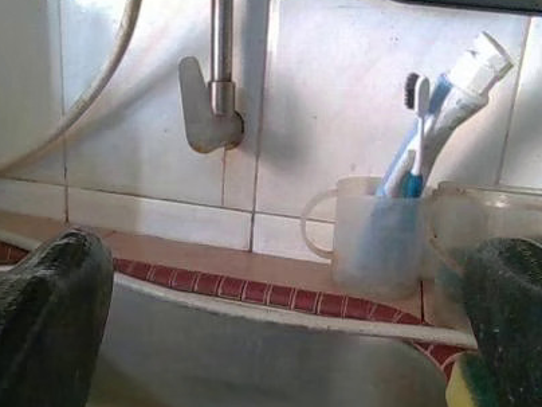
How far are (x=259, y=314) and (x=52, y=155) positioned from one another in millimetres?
266

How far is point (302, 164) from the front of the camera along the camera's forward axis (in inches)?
17.78

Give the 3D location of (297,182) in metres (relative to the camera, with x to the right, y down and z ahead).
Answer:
(0.021, -0.018, 0.456)

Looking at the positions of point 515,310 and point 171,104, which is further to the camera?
point 171,104

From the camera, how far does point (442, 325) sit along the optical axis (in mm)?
353

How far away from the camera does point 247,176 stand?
1.526 ft

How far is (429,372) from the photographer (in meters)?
0.333

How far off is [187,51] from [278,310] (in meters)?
0.225

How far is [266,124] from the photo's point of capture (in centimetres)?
45.1

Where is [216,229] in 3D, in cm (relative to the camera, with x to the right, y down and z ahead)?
(-5.0, 2.3, 48.2)

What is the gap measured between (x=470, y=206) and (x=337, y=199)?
105 mm

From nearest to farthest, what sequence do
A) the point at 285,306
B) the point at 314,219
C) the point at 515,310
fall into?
the point at 515,310
the point at 285,306
the point at 314,219

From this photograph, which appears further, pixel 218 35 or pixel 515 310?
pixel 218 35

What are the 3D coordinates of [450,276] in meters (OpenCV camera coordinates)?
(0.111, 0.045, 0.342)

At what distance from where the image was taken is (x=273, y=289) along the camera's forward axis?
40.6cm

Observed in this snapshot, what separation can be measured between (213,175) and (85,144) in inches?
5.00

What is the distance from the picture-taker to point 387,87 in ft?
1.388

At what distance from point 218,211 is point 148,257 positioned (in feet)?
0.241

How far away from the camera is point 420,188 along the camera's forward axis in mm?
374

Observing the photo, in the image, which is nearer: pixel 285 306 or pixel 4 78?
pixel 285 306

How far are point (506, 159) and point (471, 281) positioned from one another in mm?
343

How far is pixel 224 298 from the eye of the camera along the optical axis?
1.329 ft

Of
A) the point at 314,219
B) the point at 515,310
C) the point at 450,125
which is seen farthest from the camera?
the point at 314,219
